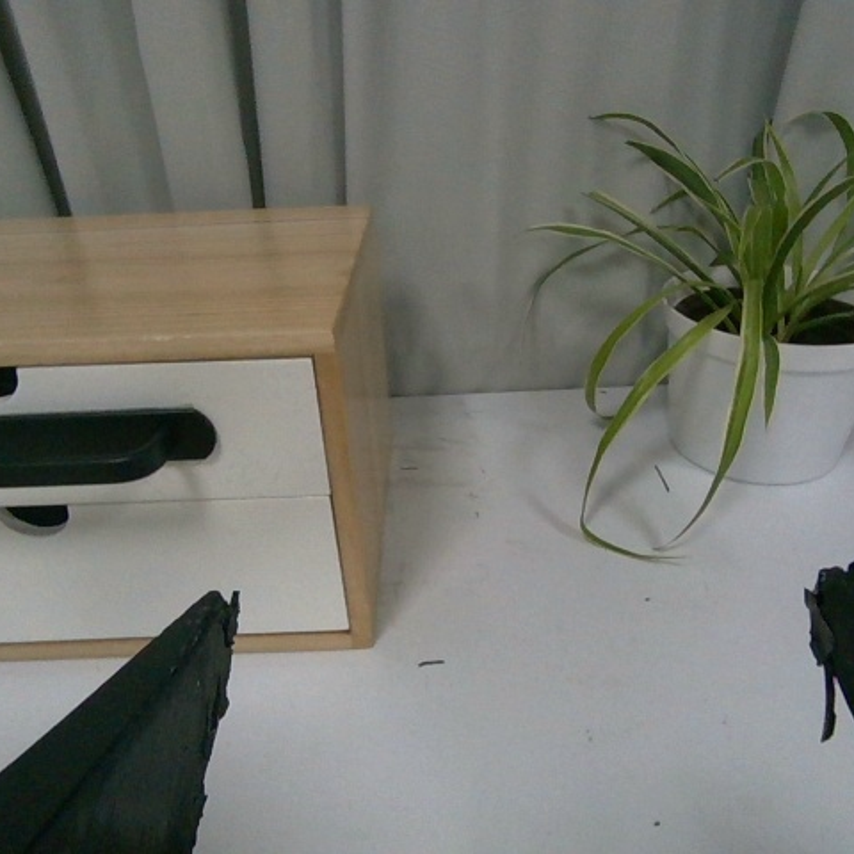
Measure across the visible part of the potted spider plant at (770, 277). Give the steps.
True span ≈ 30.1 cm
Endpoints: (767, 122), (774, 483)
Apparent span = √((774 - 767)² + (483 - 122)²) = 361 px
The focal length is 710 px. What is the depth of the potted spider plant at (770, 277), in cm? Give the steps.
Distance = focal length × true span / apparent span = 710 × 30.1 / 361 = 59.2 cm
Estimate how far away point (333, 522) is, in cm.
38.9
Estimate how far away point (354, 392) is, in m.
0.397
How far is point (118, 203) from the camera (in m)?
0.600
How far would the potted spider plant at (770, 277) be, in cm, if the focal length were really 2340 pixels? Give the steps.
Distance = focal length × true span / apparent span = 2340 × 30.1 / 361 = 195.1 cm
